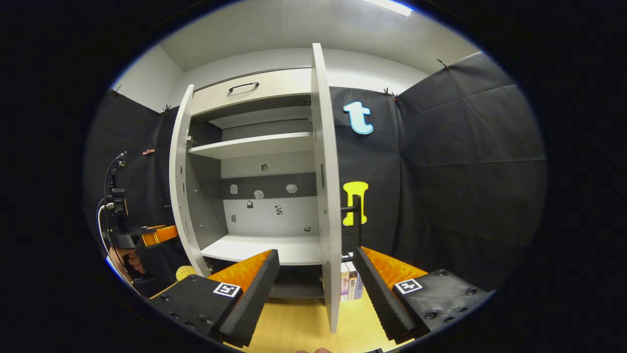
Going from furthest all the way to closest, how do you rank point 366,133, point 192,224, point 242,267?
point 366,133 > point 192,224 > point 242,267

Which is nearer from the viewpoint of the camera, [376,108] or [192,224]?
[192,224]

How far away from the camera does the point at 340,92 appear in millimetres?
878

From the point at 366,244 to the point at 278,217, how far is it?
619 millimetres

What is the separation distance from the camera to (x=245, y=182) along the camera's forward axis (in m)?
0.666

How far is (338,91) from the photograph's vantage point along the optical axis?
876 mm

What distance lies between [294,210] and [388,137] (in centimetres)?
77.2

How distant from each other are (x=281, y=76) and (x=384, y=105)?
81.4cm

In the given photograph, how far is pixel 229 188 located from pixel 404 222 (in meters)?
1.048

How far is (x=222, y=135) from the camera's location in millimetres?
628

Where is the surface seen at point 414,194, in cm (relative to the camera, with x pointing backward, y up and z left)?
(-81.6, -10.1, -61.1)

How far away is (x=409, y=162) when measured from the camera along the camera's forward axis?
0.848 metres

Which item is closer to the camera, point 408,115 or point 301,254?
point 301,254

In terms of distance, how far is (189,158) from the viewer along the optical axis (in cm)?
41.6

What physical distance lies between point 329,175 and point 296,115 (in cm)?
51.9

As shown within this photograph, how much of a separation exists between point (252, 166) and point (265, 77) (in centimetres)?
43.4

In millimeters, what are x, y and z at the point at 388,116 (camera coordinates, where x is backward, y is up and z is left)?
(-907, 496, -507)

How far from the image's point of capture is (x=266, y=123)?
64.3cm

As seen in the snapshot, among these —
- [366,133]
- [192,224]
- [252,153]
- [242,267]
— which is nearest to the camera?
[242,267]

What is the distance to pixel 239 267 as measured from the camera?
95mm

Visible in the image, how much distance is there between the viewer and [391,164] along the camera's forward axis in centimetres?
91.4

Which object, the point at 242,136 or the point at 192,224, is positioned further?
the point at 242,136

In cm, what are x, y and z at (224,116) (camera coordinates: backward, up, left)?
(-46.0, 26.2, 33.0)
